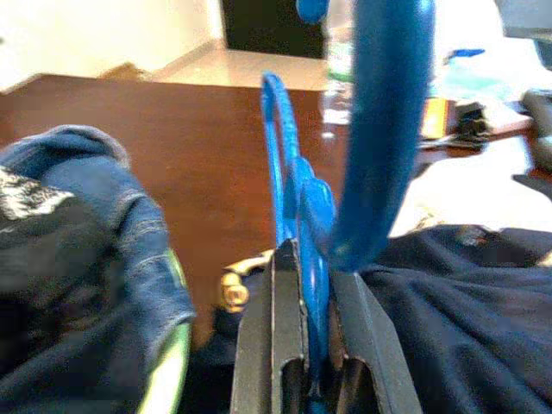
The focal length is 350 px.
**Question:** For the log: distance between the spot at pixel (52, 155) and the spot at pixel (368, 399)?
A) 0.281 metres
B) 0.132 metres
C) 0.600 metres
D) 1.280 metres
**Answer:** A

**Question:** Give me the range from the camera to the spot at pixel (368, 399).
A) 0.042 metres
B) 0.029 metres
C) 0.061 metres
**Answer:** C

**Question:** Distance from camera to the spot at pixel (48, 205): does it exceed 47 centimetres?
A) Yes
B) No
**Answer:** B

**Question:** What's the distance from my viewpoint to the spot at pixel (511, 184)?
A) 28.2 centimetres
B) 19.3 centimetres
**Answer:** A

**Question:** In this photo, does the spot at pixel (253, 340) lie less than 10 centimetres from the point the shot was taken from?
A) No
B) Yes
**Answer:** B

